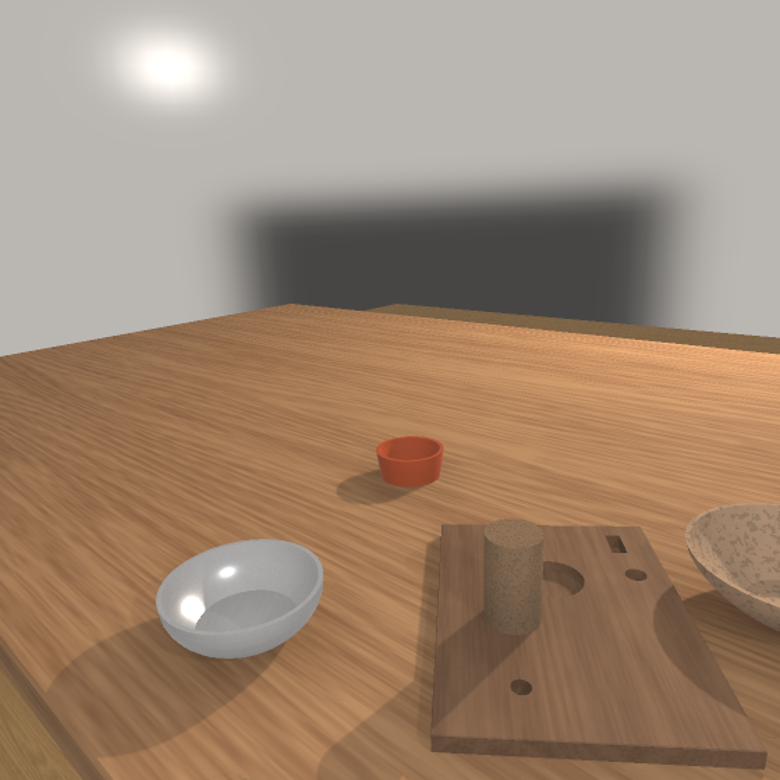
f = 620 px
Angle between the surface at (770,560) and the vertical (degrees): 52
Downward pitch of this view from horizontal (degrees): 16
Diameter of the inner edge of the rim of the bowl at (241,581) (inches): 3.5
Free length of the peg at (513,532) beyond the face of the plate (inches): 2.1
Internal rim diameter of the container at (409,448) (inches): 2.2
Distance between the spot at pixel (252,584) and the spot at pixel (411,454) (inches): 9.0
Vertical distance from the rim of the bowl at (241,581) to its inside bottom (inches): 1.0
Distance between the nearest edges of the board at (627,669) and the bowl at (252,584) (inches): 2.7
